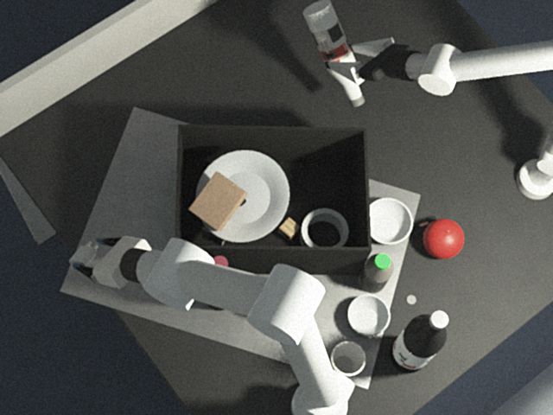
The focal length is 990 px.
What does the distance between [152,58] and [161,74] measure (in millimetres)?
46

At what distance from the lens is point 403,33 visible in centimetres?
229.0

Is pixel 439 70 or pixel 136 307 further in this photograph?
pixel 136 307

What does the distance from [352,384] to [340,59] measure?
654 millimetres

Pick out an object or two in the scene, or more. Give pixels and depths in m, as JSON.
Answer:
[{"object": "plate", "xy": [258, 198], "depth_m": 2.001}, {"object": "cup", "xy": [347, 359], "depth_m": 2.013}]

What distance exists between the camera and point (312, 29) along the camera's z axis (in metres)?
2.00

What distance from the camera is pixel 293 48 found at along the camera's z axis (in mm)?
2258

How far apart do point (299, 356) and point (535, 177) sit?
81.5cm

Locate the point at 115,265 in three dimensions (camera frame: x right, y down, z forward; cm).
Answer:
(-27.1, 9.8, 167.2)

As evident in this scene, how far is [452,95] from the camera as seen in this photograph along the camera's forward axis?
2242 mm

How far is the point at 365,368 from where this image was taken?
2.01m

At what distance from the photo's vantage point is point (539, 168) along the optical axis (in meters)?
2.04

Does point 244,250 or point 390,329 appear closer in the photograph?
point 244,250

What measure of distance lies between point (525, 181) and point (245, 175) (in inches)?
24.08

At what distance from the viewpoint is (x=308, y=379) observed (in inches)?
65.50

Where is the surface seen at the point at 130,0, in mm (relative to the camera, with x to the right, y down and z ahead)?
(-451, -637, 3060)

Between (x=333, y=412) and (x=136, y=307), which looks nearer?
(x=333, y=412)

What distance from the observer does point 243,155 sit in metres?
2.02
